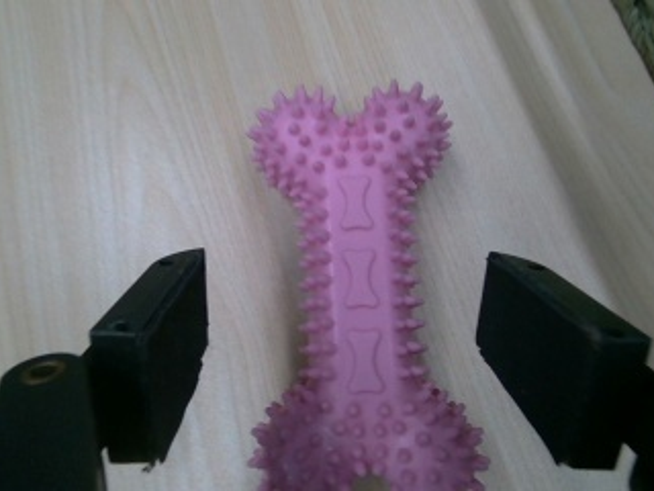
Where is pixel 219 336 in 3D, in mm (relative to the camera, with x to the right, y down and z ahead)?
(-35, 29, 142)

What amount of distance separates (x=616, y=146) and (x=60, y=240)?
0.634 ft

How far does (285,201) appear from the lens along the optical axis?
0.152 metres

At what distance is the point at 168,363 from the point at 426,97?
0.128m

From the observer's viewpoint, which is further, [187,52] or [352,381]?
[187,52]

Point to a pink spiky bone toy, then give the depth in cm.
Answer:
(360,297), 11.6 cm

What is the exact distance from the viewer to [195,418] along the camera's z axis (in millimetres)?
137

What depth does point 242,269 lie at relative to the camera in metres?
0.147

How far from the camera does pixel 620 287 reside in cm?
14.5

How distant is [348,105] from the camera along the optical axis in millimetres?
159

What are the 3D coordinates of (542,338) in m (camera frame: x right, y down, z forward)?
(0.038, 0.016, 0.080)

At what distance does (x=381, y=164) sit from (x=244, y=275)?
0.057 meters

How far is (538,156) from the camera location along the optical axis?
0.506ft

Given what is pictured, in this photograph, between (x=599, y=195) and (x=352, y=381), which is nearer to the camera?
(x=352, y=381)

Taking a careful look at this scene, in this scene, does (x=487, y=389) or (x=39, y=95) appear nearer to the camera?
(x=487, y=389)

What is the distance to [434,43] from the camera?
0.164m

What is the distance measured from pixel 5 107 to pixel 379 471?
0.181m

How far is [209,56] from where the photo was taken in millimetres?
164
